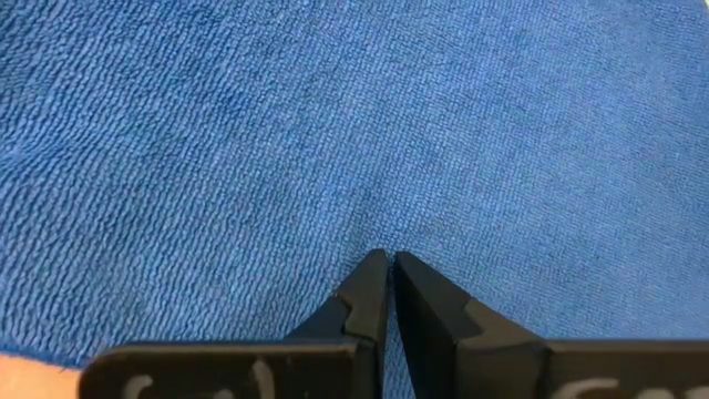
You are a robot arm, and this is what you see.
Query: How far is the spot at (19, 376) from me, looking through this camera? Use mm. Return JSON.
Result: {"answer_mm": 80}
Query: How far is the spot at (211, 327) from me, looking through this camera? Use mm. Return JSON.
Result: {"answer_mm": 91}
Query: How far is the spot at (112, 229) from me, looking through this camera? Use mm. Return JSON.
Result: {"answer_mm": 87}
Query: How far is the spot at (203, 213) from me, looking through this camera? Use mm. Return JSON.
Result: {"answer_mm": 94}
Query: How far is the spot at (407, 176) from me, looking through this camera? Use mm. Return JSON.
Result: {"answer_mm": 112}
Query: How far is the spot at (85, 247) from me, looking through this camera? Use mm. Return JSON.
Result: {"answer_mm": 85}
